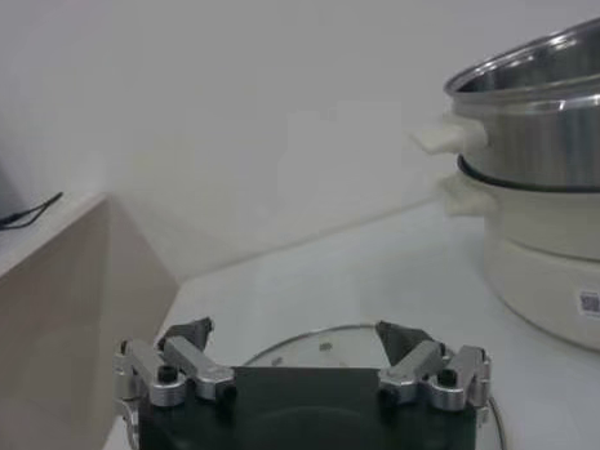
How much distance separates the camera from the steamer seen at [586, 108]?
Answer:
0.265 metres from the camera.
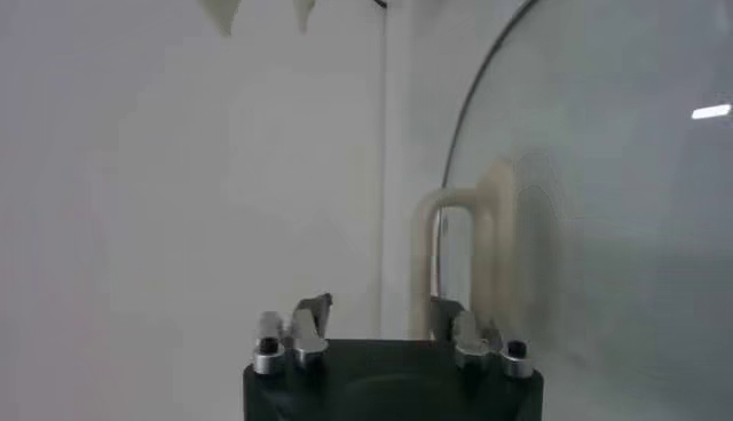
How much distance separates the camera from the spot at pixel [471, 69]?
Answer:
0.277 metres from the camera.
